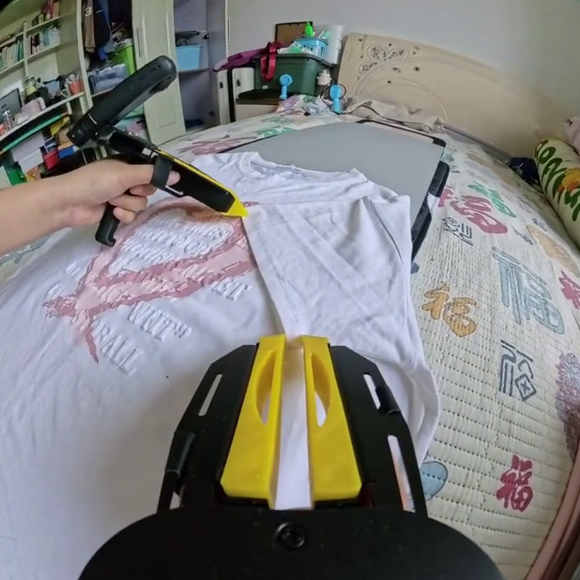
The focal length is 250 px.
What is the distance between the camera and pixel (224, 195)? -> 37.3 cm
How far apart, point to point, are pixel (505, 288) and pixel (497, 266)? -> 6.5 cm
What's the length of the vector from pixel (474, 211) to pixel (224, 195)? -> 64.2 cm
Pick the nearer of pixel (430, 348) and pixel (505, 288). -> Pixel (430, 348)
